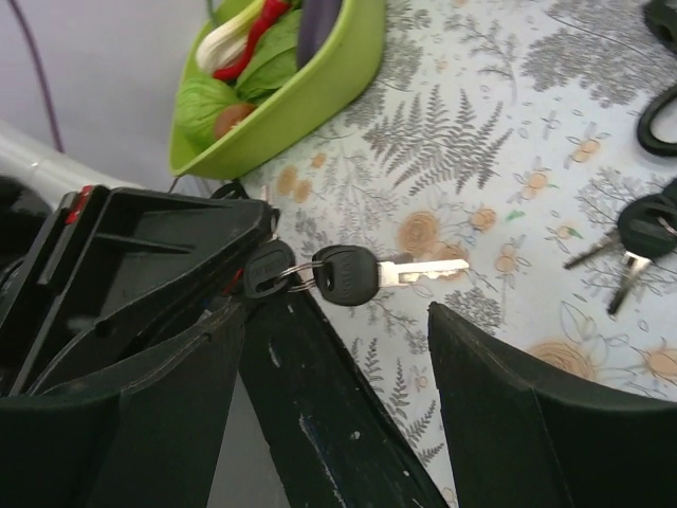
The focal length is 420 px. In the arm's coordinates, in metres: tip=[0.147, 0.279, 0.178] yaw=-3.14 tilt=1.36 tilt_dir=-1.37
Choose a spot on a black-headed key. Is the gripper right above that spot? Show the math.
Black-headed key: at (365, 277)
Where the gripper would land: (520, 366)
Offset right in the image ≈ 0.009 m, after correcting for the viewing angle (in raw pixels, the point is left of the landing spot)
Offset up in the image ≈ 0.013 m
Image right, in the arm's axes = (cos(yaw), sin(yaw)) = (cos(-3.14), sin(-3.14)) = (-1.000, -0.002)
Image up, in the arm's axes = (-sin(yaw), cos(yaw)) = (0.002, -1.000)
Move = offset right × image right + offset up × image up = 0.009 × (-1.000, -0.002) + 0.013 × (0.002, -1.000) = (-0.009, -0.013) m
New position = tip + move = (0.147, 0.279) + (-0.009, -0.013) = (0.138, 0.266) m
Distance to move = √((-0.009)² + (-0.013)²) = 0.016 m
Lined up (within 0.02 m)? 0.016 < 0.02, so yes
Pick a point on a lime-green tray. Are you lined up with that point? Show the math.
Lime-green tray: at (307, 106)
Where the gripper would land: (520, 366)
Offset right in the image ≈ -0.153 m
Offset up in the image ≈ 0.273 m
Image right, in the arm's axes = (cos(yaw), sin(yaw)) = (cos(-3.14), sin(-3.14)) = (-1.000, -0.002)
Image up, in the arm's axes = (-sin(yaw), cos(yaw)) = (0.002, -1.000)
Move = offset right × image right + offset up × image up = -0.153 × (-1.000, -0.002) + 0.273 × (0.002, -1.000) = (0.154, -0.273) m
New position = tip + move = (0.147, 0.279) + (0.154, -0.273) = (0.301, 0.006) m
Distance to move = √(0.154² + (-0.273)²) = 0.313 m
Lined up (within 0.02 m)? 0.313 ≥ 0.02, so no
